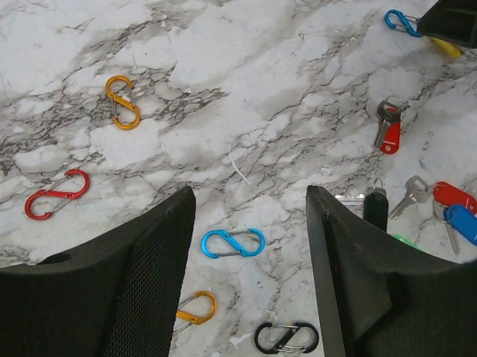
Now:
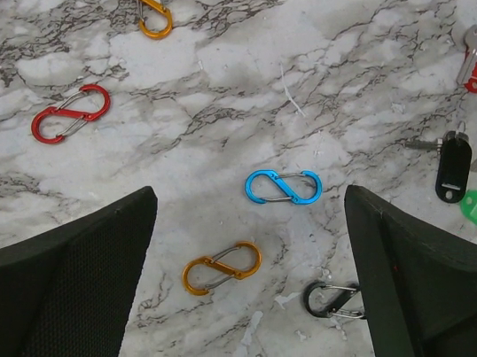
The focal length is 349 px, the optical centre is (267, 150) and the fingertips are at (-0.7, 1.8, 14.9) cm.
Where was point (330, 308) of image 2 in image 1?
[277, 345]
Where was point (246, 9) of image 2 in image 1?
[199, 101]
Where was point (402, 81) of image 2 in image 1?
[328, 149]
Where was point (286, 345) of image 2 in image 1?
out of view
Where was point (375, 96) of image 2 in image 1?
[306, 162]
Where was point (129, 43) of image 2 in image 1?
[106, 134]
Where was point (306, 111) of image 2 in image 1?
[250, 179]
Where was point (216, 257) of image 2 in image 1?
[179, 306]
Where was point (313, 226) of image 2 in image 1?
[260, 274]
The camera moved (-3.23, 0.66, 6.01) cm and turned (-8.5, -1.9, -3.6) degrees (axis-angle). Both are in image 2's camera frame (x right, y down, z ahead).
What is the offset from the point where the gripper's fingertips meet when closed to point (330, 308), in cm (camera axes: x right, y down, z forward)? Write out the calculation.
In image 1: (277, 345)
Lens distortion: small
With the camera's turn undone = (277, 345) rotated by (8.5, 1.9, 3.6) degrees = (278, 283)
Disparity in x = 278 - 330 = -52 px
Pixels from centre = 278 - 267 = 11 px
Depth = (focal length * move right - pixels from centre * move ahead) / disparity = (349 * (-3.23) - 11 * 6.01) / (-52) = (-1127.27 - 66.11) / (-52) = -1193.38 / (-52) = 22.9 cm
Right of the camera = (x - centre x) * depth / focal length = (330 - 267) * 22.9 / 349 = 4.1 cm
Down from the camera = (y - centre y) * depth / focal length = (308 - 150) * 22.9 / 349 = 10.4 cm
Offset = (right, down, depth) - fingertips = (4.1, 10.4, 22.9) - (-0.7, 1.8, 14.9) = (4.8, 8.6, 8.0) cm
Between the fingers? no
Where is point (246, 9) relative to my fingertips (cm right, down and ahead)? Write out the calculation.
In image 1: (199, 101)
Lens distortion: small
With the camera's turn undone = (199, 101) rotated by (8.5, 1.9, 3.6) degrees = (214, 43)
Disparity in y = 43 - 9 = 34 px
Pixels from centre = 43 - 150 = -107 px
Depth = (focal length * move down - pixels from centre * move ahead) / disparity = (349 * 0.66 - (-107) * 6.01) / 34 = (230.34 - (-643.07)) / 34 = 873.41 / 34 = 25.7 cm
Right of the camera = (x - centre x) * depth / focal length = (246 - 267) * 25.7 / 349 = -1.5 cm
Down from the camera = (y - centre y) * depth / focal length = (9 - 150) * 25.7 / 349 = -10.4 cm
Offset = (right, down, depth) - fingertips = (-1.5, -10.4, 25.7) - (-0.7, 1.8, 14.9) = (-0.8, -12.2, 10.8) cm
Between the fingers? no
